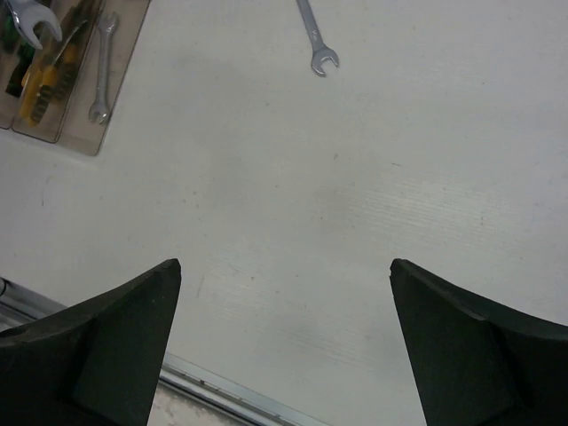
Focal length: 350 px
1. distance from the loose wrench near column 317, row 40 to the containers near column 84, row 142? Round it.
32 cm
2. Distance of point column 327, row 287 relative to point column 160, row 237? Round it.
21 cm
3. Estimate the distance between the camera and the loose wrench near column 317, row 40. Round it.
39 cm
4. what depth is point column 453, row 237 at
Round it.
33 cm
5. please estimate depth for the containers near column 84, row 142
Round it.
46 cm
